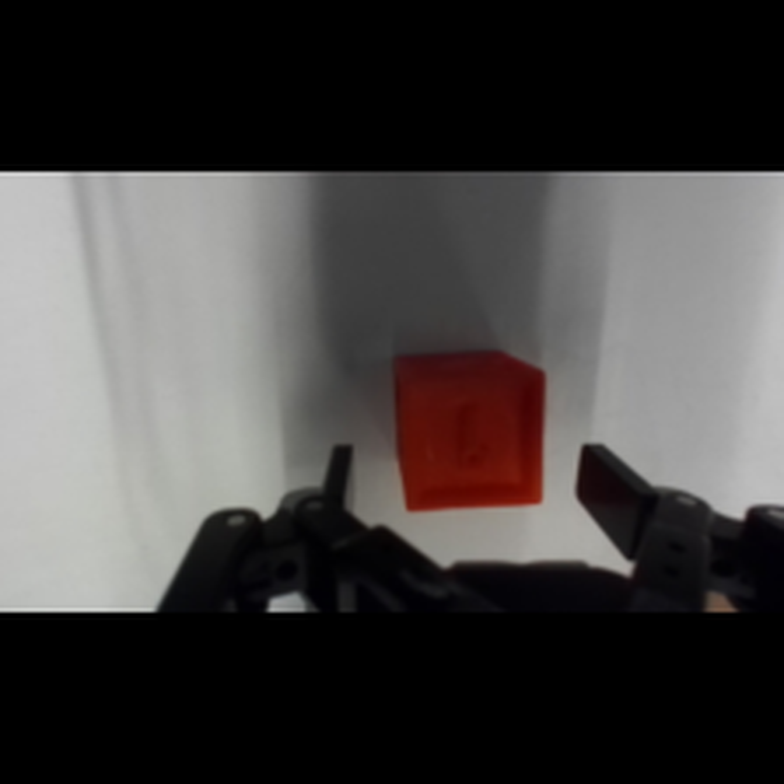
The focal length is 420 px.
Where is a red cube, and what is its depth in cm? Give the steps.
Location: (470, 425)
Edges: (400, 432), (540, 432)
Size in the image = 540 − 400 = 140 px
Physical size ≈ 5.6 cm
Depth = focal length × physical size / size in the image = 420 × 5.6 / 140 = 16.8 cm
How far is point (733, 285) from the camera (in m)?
0.207
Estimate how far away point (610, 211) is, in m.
0.196
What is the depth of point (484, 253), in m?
0.198
